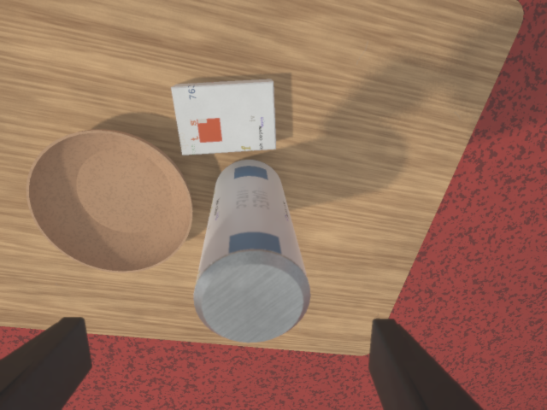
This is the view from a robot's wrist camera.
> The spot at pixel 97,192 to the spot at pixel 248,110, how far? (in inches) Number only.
5
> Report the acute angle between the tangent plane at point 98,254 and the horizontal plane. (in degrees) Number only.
64
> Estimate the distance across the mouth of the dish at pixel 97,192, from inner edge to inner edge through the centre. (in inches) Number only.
4
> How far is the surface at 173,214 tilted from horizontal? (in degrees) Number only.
39
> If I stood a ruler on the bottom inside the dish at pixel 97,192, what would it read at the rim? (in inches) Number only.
1
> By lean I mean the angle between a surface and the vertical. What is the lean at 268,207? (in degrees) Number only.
0
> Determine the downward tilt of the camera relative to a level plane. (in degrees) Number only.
64
